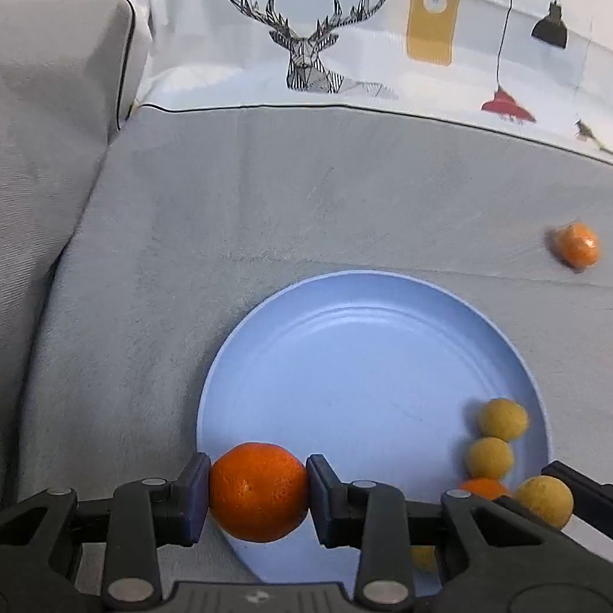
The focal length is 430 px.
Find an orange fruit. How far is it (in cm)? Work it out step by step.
Location: (258, 486)
Edges: (258, 442), (258, 542)
Apparent size = 542 - 442 = 100 px
True size ≈ 3.2 cm
Depth = focal length * true size / apparent size = 430 * 3.2 / 100 = 13.8 cm
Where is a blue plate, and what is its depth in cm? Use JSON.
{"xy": [368, 371], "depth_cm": 24.3}
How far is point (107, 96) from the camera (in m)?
0.284
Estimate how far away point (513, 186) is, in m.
0.343
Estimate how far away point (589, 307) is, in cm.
28.2
